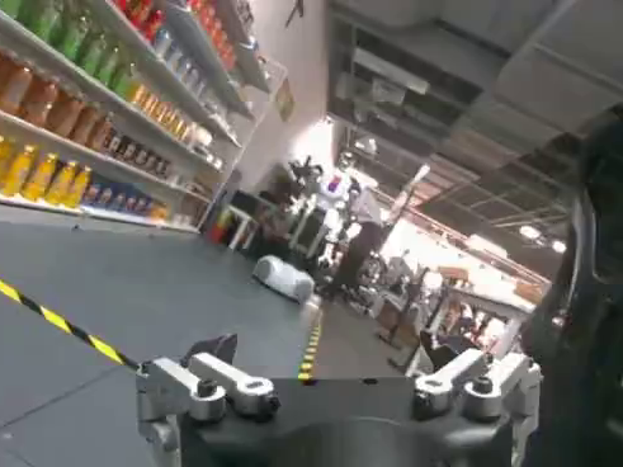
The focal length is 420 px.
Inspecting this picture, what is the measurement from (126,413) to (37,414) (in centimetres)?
21.0

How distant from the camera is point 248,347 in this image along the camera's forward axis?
2102 mm

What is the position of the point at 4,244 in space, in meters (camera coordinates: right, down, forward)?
(-1.223, 0.043, 1.628)

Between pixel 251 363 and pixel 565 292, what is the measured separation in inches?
54.83

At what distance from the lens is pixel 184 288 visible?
8.285 ft

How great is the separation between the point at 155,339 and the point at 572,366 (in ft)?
4.400

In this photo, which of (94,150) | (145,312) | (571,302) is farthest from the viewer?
(94,150)

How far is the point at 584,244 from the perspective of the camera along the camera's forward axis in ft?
2.570

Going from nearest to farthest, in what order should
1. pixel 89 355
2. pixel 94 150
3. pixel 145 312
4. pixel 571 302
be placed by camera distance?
pixel 571 302
pixel 89 355
pixel 145 312
pixel 94 150

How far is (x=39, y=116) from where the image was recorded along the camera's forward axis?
6.196 feet

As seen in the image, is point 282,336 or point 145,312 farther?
point 282,336

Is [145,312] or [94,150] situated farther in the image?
[94,150]

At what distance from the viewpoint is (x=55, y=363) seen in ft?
3.440

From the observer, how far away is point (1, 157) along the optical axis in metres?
1.840

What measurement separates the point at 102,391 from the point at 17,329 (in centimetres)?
30.1

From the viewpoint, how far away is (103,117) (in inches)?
94.02

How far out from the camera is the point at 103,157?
2.560m

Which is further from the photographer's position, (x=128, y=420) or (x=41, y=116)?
(x=41, y=116)

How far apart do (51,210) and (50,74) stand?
755 mm

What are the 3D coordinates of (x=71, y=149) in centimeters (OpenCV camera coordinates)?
(-132.4, -46.4, 227.1)

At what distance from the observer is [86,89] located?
85.38 inches

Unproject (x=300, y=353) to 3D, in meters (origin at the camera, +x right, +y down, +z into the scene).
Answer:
(-0.071, 0.744, 2.562)

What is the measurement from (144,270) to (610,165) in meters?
2.270
